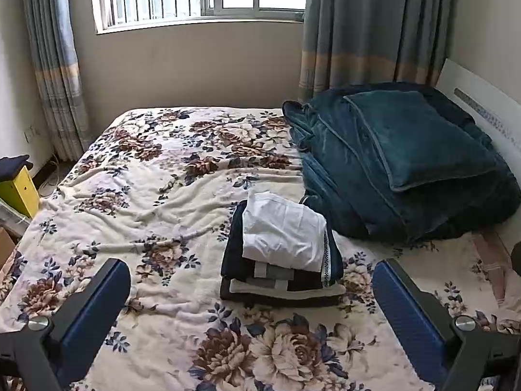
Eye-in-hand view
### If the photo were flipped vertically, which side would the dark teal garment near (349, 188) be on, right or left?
right

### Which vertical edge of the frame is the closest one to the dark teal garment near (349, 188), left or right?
right

